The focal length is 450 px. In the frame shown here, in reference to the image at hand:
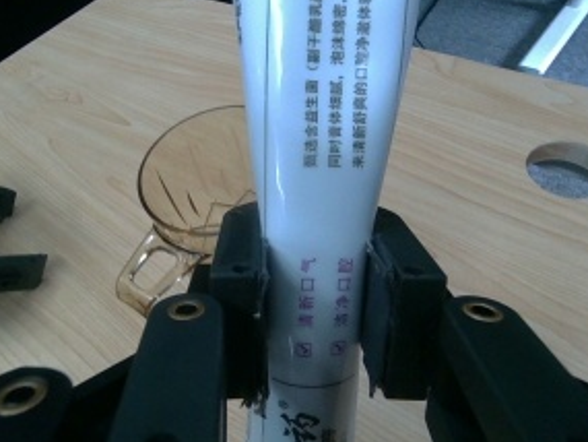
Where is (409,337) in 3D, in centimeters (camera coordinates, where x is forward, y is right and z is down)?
(7.9, 2.0, 2.0)

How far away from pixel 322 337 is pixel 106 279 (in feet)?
0.783

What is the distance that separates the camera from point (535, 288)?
0.251m

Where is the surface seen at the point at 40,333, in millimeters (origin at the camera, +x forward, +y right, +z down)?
(268, -158, 70)

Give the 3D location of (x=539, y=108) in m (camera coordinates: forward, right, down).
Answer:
(0.334, 0.176, -0.081)

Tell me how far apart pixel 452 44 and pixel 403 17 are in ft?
5.009

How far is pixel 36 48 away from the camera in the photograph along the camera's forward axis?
1.625 ft

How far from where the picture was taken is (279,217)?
8.4 cm

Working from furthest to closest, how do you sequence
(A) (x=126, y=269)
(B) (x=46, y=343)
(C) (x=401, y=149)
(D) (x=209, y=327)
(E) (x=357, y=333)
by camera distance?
(C) (x=401, y=149), (B) (x=46, y=343), (A) (x=126, y=269), (E) (x=357, y=333), (D) (x=209, y=327)

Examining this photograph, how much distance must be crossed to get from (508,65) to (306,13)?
57.55 inches

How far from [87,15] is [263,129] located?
56.3 cm

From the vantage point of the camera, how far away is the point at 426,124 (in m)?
0.338

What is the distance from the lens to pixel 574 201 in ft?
0.926

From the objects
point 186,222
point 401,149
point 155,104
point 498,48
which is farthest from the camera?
point 498,48

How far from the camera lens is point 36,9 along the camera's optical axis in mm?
921

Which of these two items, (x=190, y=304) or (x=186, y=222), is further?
(x=186, y=222)

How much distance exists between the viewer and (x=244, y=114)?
8.72 inches

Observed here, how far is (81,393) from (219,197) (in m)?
0.192

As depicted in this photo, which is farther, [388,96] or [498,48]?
[498,48]

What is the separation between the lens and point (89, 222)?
12.66 inches

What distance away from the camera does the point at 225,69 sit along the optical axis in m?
0.417

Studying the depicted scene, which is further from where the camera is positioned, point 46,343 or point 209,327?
point 46,343

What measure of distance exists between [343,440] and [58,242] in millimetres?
281
